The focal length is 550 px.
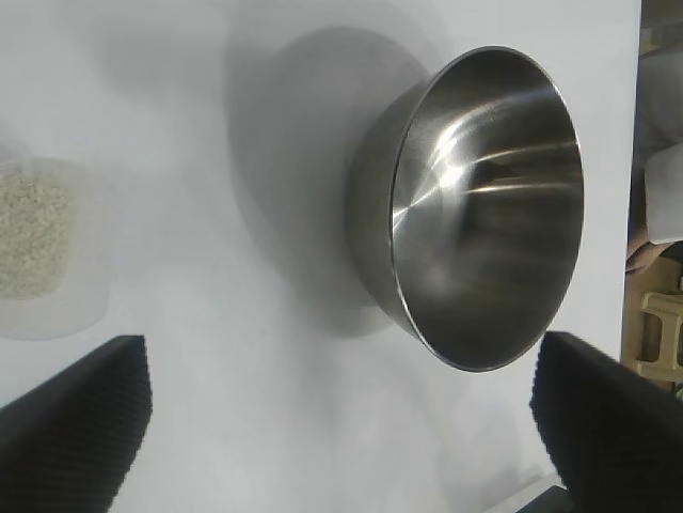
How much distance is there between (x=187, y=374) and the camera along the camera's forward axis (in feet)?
1.123

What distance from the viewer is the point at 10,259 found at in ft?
0.894

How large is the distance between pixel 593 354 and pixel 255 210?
275 mm

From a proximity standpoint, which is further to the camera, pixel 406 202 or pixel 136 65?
pixel 406 202

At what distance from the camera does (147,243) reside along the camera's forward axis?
0.322 m

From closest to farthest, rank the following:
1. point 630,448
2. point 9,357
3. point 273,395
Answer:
point 630,448 < point 9,357 < point 273,395

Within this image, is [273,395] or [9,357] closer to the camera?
[9,357]

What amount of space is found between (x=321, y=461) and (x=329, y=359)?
0.076 m

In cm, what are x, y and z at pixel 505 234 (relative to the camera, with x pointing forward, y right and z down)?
(44.4, 12.6, -0.6)

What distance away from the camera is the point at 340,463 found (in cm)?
42.6

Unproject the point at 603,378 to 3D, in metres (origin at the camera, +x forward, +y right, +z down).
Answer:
(0.097, 0.045, 0.024)

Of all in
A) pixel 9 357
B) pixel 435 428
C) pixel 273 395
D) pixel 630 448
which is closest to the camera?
pixel 630 448

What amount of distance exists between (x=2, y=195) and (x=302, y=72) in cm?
19.9

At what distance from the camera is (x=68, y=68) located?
0.290 m

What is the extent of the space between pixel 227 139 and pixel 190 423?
18.0 centimetres

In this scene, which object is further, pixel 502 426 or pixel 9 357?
pixel 502 426

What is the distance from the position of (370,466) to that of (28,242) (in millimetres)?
303

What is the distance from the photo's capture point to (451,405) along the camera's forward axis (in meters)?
0.497

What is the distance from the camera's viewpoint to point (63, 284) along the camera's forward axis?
287mm

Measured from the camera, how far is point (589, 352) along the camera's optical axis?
108mm

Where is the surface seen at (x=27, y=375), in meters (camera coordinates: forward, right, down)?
(0.286, -0.165, 0.069)

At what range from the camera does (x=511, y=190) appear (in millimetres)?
440

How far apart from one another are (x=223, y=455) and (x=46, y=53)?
0.258 m
